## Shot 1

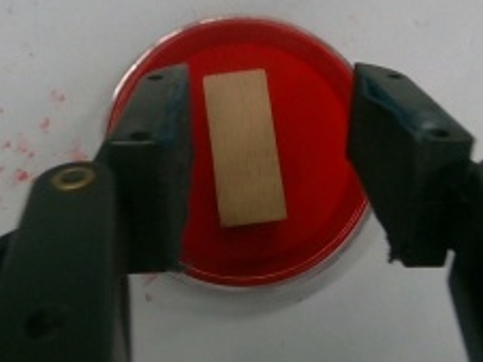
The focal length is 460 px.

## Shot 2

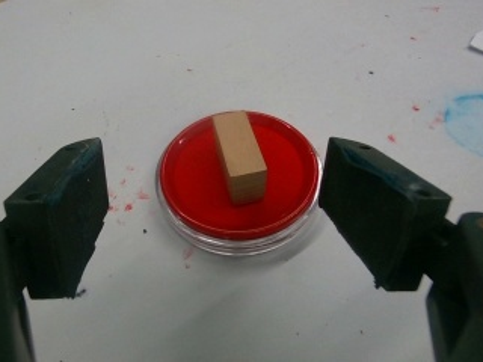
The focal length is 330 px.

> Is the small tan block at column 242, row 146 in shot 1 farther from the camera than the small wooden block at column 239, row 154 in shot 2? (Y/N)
N
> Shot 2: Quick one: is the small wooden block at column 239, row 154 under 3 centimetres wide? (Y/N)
Y
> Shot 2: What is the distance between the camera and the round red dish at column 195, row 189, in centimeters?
15.3 centimetres
